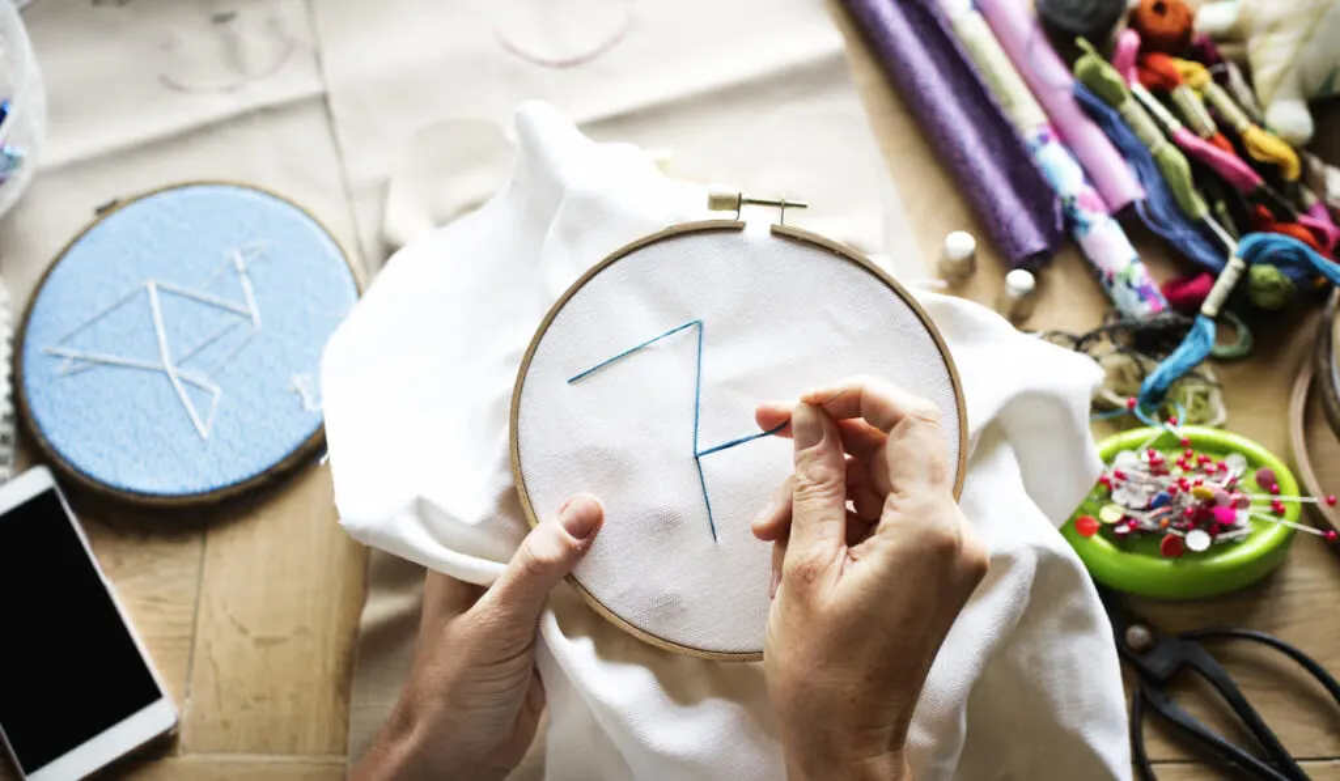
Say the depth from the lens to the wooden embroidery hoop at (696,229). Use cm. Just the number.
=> 55.7
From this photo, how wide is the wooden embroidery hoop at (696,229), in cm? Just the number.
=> 15.2
